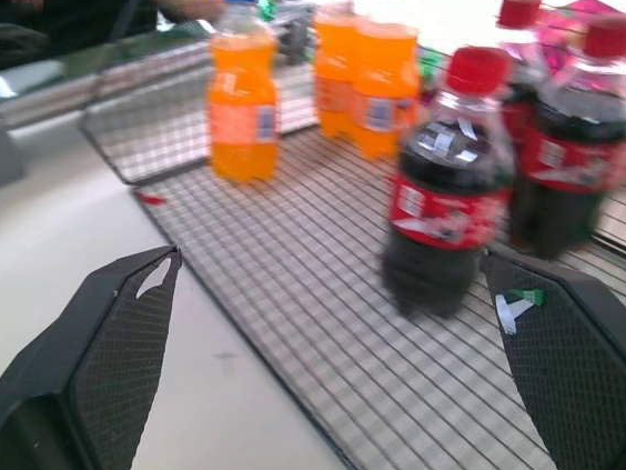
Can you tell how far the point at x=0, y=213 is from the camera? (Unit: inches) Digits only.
15.1
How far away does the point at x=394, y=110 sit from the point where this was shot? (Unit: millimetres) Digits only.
397
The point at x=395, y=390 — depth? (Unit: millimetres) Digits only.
245
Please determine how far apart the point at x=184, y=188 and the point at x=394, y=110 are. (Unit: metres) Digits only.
0.208
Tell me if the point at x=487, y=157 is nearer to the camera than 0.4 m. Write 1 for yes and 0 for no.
1
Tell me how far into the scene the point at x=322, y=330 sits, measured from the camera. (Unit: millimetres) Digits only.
278
